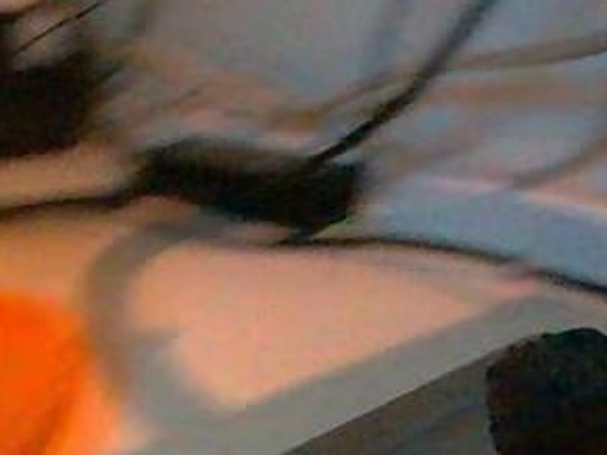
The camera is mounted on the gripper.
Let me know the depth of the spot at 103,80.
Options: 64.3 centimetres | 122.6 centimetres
64.3 centimetres
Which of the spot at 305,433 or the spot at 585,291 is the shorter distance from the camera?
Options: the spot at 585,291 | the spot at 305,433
the spot at 305,433
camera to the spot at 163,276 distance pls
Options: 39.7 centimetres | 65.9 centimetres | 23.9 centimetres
39.7 centimetres
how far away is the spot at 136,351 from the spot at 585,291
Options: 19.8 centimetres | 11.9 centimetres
19.8 centimetres
